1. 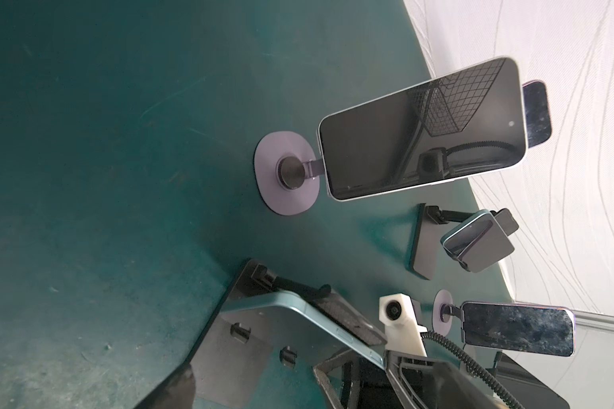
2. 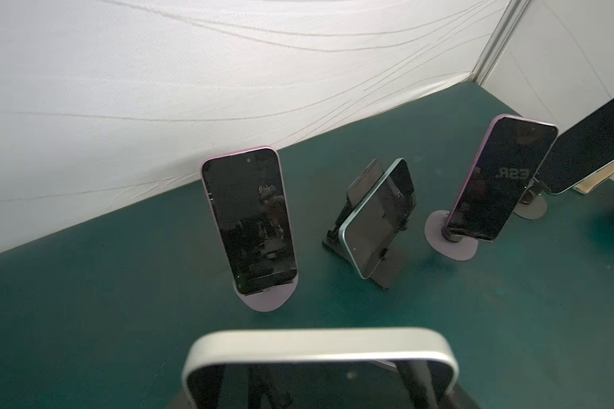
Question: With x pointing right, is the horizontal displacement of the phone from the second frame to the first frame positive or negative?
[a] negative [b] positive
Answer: [b]

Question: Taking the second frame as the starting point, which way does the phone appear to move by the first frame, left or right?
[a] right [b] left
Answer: [a]

